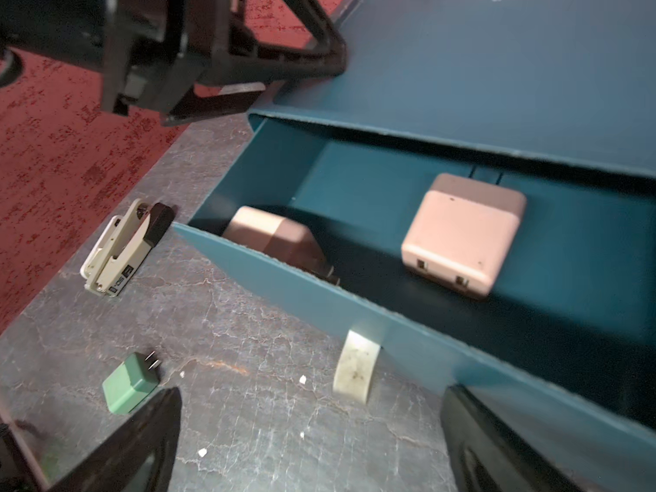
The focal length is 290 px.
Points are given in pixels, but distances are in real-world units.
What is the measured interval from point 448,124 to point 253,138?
9.6cm

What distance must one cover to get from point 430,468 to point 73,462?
363mm

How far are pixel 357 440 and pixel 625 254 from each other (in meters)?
0.22

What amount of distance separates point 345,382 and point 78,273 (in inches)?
20.91

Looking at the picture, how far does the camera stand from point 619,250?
5.52 inches

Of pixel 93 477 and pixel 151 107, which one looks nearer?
pixel 93 477

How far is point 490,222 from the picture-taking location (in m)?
0.13

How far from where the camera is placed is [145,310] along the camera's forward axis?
379 millimetres

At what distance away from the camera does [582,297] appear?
0.448 ft

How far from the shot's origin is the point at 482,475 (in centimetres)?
8.4

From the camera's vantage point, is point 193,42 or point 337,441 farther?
point 337,441

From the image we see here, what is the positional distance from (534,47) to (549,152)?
0.187 feet

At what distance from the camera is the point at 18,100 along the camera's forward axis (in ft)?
1.33

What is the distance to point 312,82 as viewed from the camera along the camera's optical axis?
0.490 feet

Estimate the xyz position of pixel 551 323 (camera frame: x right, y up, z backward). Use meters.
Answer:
(0.097, -0.031, -0.136)

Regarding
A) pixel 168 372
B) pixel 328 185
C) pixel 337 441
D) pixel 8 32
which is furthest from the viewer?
pixel 168 372

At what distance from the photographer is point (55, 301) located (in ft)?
1.40

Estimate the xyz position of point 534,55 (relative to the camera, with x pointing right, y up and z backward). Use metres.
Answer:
(0.082, 0.071, -0.121)

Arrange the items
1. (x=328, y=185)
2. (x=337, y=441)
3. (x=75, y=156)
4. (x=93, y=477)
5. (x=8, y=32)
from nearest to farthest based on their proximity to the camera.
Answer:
(x=93, y=477), (x=8, y=32), (x=328, y=185), (x=337, y=441), (x=75, y=156)

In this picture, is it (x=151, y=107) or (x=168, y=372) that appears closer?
(x=151, y=107)

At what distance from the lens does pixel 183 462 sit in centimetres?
27.8

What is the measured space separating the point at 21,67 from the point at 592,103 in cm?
20.0

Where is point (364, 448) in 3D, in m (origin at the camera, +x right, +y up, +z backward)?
(0.030, -0.161, -0.256)
